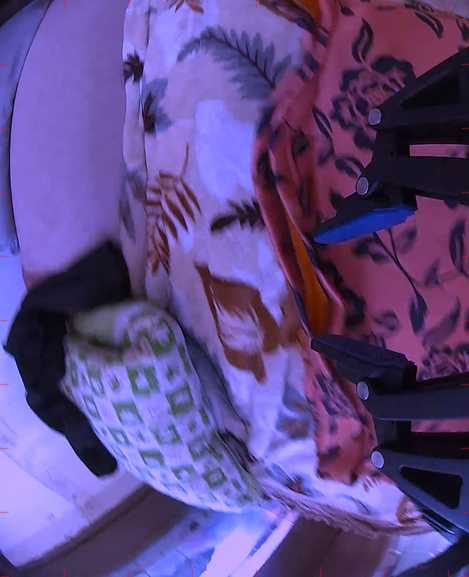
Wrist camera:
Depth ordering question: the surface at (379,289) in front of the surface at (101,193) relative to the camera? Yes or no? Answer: Yes.
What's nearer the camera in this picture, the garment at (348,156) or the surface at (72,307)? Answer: The garment at (348,156).
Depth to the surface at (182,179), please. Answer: 25.4cm.
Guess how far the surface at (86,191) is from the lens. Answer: 26.9cm.
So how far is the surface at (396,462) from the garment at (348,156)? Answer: 17.3cm.
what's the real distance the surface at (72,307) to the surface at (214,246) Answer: 26.2cm.
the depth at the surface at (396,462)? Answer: 4.7cm.
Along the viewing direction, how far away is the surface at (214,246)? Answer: 23.9cm.
